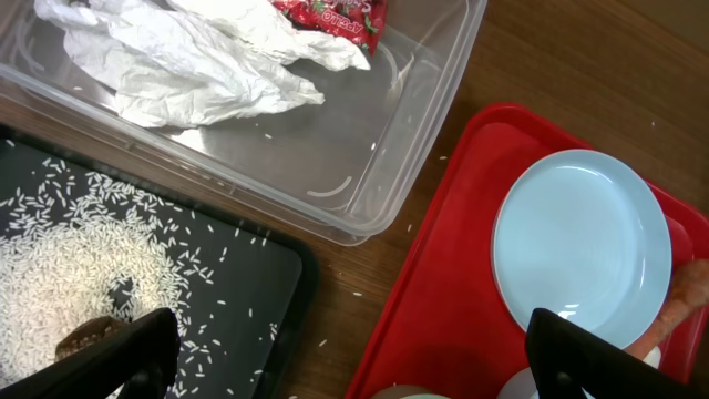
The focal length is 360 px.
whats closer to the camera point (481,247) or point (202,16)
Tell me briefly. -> point (202,16)
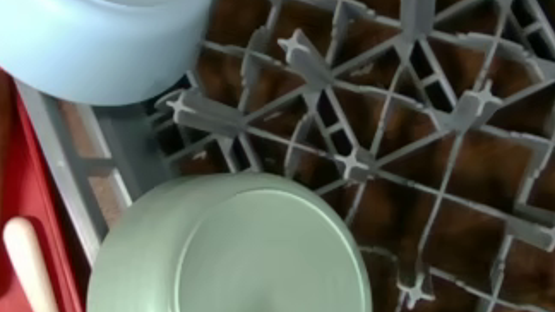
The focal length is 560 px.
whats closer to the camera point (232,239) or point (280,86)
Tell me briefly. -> point (232,239)
